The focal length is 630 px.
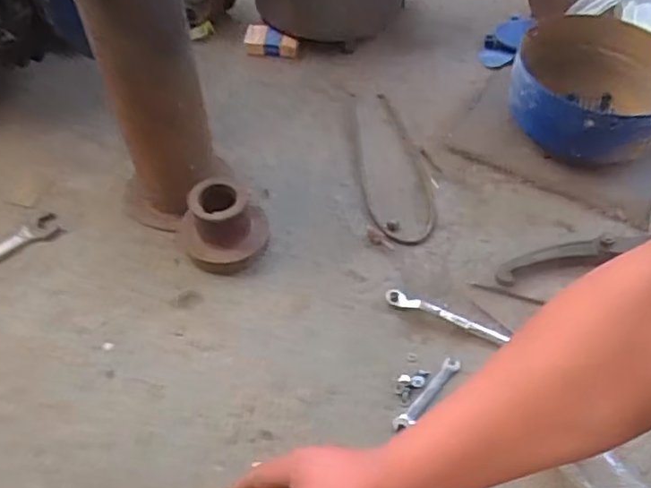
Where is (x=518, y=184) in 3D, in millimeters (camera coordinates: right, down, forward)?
(310, -94, 997)

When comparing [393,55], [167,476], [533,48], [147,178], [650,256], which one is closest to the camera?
[650,256]

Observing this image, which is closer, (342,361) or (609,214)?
(342,361)

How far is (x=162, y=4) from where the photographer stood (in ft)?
2.37

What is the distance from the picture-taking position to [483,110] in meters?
1.09

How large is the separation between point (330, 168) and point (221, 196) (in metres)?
0.23

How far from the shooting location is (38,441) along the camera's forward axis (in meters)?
0.71

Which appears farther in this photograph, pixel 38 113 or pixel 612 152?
pixel 38 113

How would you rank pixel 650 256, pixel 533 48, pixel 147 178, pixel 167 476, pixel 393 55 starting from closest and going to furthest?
pixel 650 256 < pixel 167 476 < pixel 147 178 < pixel 533 48 < pixel 393 55

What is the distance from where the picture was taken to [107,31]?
71.0 cm

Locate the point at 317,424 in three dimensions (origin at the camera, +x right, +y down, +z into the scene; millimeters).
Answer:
(-8, 212, 728)

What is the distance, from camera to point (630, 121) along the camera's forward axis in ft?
2.93

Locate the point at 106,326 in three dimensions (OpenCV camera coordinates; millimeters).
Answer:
(-272, 106, 814)

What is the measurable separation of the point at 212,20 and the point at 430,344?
77.8 cm

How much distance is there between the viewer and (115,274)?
873 mm

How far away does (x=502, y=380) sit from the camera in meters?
0.42

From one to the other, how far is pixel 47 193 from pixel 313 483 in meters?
0.67

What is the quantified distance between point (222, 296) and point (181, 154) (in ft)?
0.64

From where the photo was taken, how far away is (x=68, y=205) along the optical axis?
37.28 inches

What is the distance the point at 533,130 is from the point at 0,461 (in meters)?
0.83

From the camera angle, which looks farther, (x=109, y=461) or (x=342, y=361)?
(x=342, y=361)

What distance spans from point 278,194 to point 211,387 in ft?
1.08

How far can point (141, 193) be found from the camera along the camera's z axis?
93.2 centimetres
